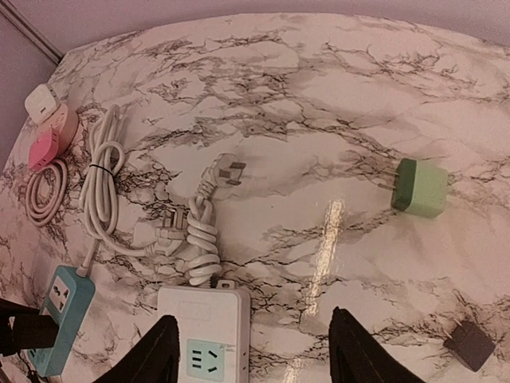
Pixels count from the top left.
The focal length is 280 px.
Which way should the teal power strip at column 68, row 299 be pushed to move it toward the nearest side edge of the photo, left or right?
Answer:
left
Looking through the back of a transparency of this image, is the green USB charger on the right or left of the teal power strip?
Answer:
left
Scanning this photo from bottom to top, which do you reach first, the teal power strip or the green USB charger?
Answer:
the teal power strip
